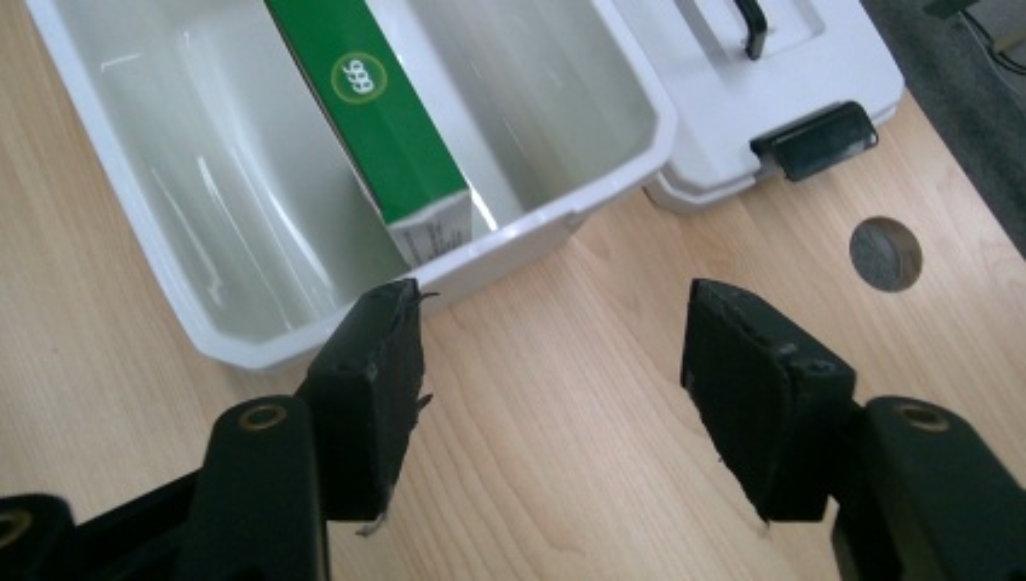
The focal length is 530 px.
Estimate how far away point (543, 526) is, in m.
0.278
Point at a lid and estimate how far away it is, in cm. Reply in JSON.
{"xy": [775, 73], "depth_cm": 31.0}
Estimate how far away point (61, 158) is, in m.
0.286
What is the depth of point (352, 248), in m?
0.291
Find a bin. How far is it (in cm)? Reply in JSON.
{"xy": [240, 209], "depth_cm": 28.8}
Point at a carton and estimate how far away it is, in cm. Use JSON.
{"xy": [364, 112], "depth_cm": 15.4}
